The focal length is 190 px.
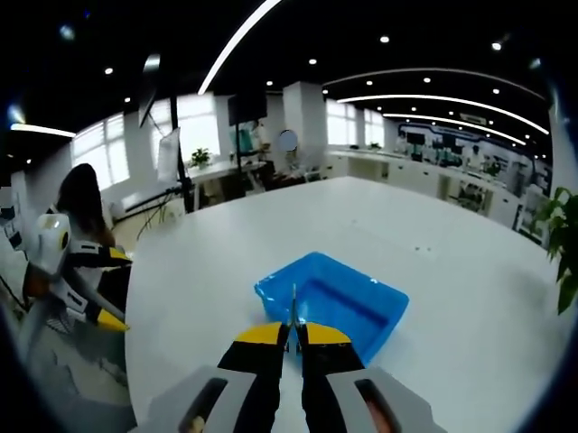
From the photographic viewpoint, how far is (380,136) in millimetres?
5415

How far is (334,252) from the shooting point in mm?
399

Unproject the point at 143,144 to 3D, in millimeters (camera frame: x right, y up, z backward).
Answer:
(-3147, 1843, -2848)

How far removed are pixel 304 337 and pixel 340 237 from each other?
0.387m

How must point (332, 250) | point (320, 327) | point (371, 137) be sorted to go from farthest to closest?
point (371, 137)
point (332, 250)
point (320, 327)

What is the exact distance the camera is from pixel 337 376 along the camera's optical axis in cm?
5.1

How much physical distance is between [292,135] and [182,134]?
9.406 feet

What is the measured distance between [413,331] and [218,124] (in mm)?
4696

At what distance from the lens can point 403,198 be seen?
0.715m

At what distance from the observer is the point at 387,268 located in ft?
1.092

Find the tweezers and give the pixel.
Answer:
(293, 309)

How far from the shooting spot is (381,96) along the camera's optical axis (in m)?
3.693

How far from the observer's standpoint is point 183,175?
80.8 cm

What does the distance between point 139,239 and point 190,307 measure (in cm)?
43.6

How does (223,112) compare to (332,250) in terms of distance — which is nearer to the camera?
(332,250)

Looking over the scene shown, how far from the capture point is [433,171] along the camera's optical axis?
5.999ft

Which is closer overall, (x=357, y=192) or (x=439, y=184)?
(x=357, y=192)

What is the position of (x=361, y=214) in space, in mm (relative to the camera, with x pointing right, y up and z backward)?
(224, 54, -576)
